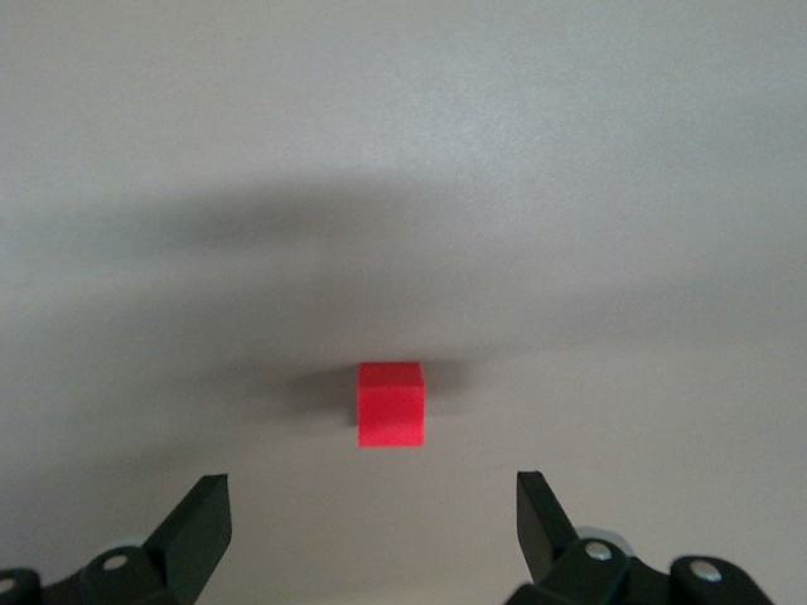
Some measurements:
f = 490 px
Prompt: Width across the red cube, please. I need it in metres. Round it. If it isn't there, say "unknown".
Response: 0.04 meters

